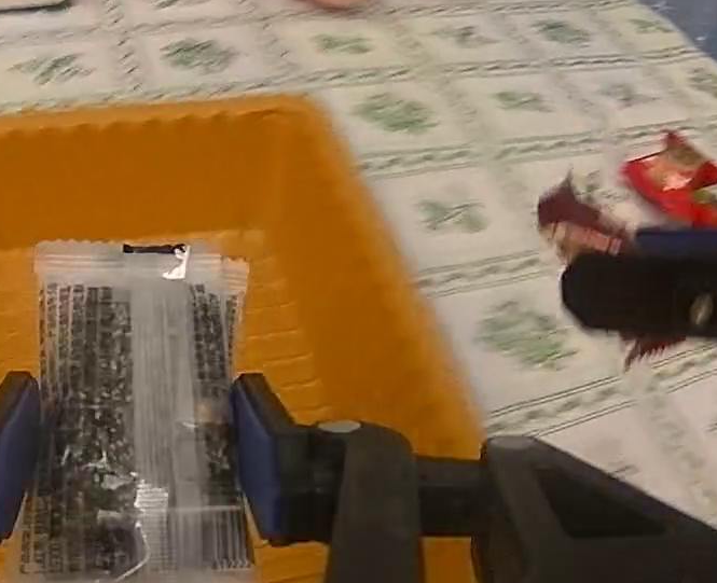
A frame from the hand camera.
I'd like the distance from the camera to pixel [109, 392]. Measure in millimeters. Tell me briefly. Answer: Looks like 144 millimeters.
depth from camera for pixel [508, 165]
Measure in millimeters. Tell me briefly. Answer: 491 millimeters or so.
Work out whether pixel [608, 550] or pixel [312, 373] is the more distant one. Tell me briefly. Answer: Pixel [312, 373] is the more distant one.
